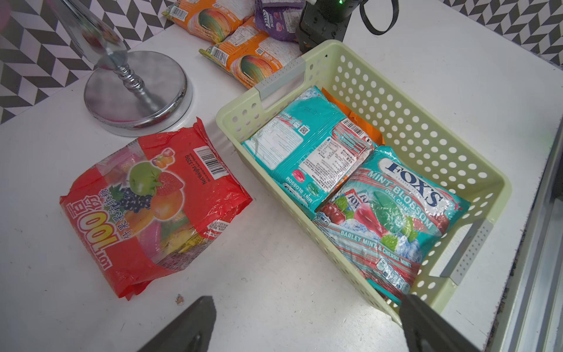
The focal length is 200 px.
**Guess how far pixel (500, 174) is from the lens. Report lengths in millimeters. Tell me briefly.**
The distance from the camera to pixel (500, 174) is 230 mm.

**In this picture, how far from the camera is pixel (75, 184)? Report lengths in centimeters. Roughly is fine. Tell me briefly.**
The z-distance from the camera to pixel (75, 184) is 22 cm.

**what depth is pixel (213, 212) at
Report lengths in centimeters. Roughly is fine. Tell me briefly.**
The depth of pixel (213, 212) is 22 cm.

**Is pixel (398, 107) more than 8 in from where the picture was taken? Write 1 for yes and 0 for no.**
1

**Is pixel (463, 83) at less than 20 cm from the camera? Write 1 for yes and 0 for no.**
0

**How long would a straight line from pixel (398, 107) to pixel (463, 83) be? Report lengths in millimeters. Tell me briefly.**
The real-world distance between pixel (398, 107) and pixel (463, 83) is approximately 242 mm.

